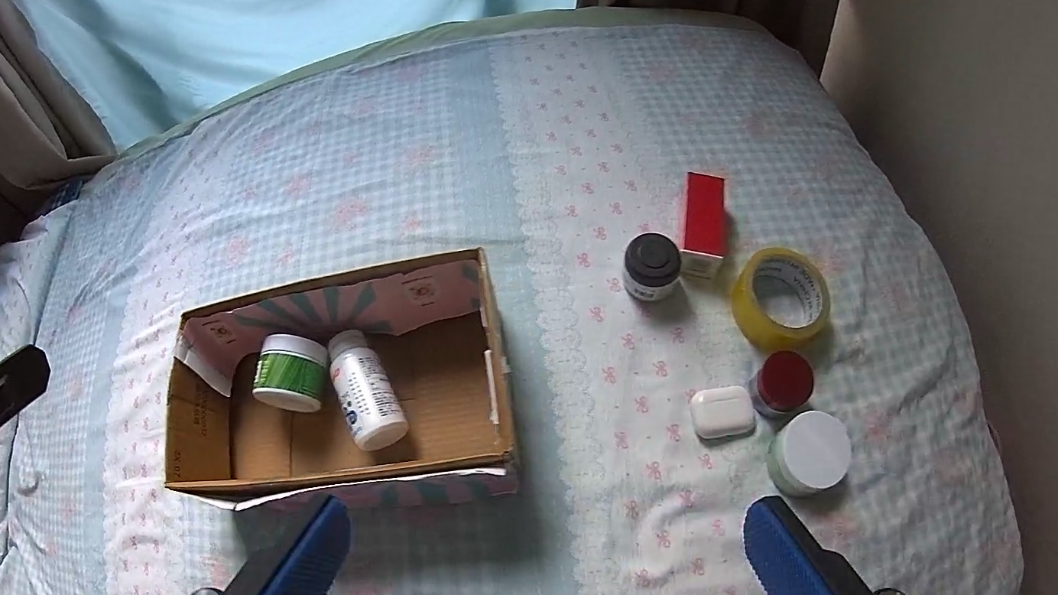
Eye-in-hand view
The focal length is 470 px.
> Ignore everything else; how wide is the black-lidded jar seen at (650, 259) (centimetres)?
5.0 centimeters
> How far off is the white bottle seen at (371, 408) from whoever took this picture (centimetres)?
36.9 centimeters
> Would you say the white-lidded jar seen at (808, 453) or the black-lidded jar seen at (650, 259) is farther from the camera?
The black-lidded jar
